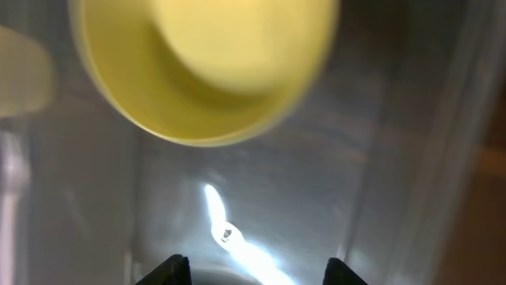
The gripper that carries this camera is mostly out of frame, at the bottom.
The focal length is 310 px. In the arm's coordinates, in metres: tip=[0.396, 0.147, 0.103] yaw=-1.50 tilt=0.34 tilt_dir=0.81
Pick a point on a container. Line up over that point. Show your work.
Container: pixel (339, 187)
Going straight down, the gripper lands at: (293, 193)
Error right in the picture ≈ 0.027 m
Error up in the picture ≈ 0.005 m
Picture right, in the arm's axes = (cos(yaw), sin(yaw)) = (cos(-1.50), sin(-1.50)) = (0.071, -0.997)
Picture up, in the arm's axes = (-sin(yaw), cos(yaw)) = (0.997, 0.071)
Move = error right × picture right + error up × picture up = 0.027 × (0.071, -0.997) + 0.005 × (0.997, 0.071) = (0.007, -0.027) m
New position = tip + move = (0.396, 0.147) + (0.007, -0.027) = (0.403, 0.120) m
Length of the move = √(0.007² + (-0.027)²) = 0.028 m
Lined up before the move (within 0.02 m)? 0.028 ≥ 0.02, so no
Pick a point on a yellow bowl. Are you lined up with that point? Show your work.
Yellow bowl: pixel (141, 93)
Going straight down, the gripper lands at: (293, 193)
Error right in the picture ≈ -0.073 m
Error up in the picture ≈ 0.061 m
Picture right, in the arm's axes = (cos(yaw), sin(yaw)) = (cos(-1.50), sin(-1.50)) = (0.071, -0.997)
Picture up, in the arm's axes = (-sin(yaw), cos(yaw)) = (0.997, 0.071)
Move = error right × picture right + error up × picture up = -0.073 × (0.071, -0.997) + 0.061 × (0.997, 0.071) = (0.056, 0.077) m
New position = tip + move = (0.396, 0.147) + (0.056, 0.077) = (0.452, 0.224) m
Length of the move = √(0.056² + 0.077²) = 0.095 m
Lined up (within 0.02 m)? 0.095 ≥ 0.02, so no
